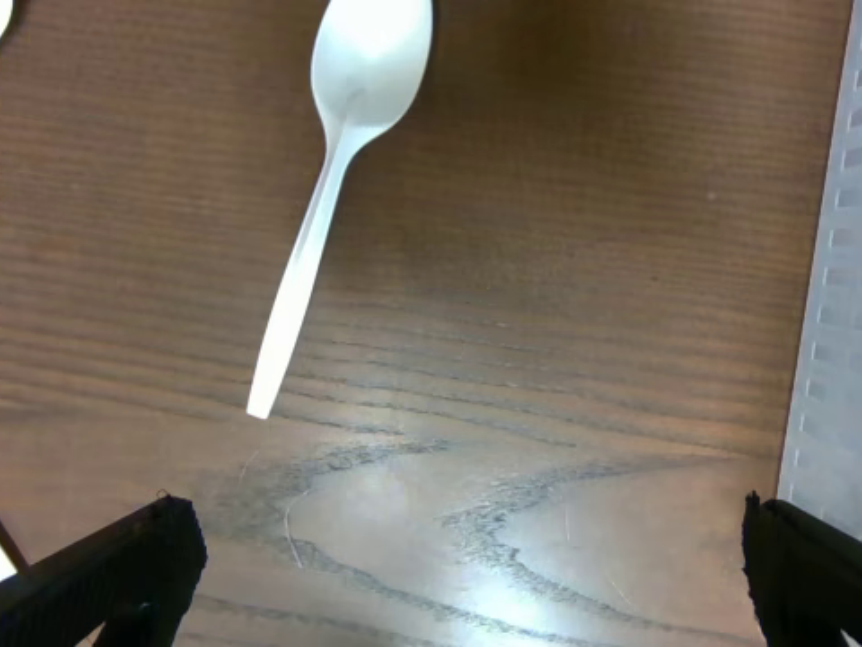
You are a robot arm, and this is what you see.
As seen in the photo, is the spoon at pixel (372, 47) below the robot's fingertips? No.
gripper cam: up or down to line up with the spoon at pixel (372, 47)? Up.
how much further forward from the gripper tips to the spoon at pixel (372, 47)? ~0.149 m.
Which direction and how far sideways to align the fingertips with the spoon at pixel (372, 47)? Left: 0.031 m.
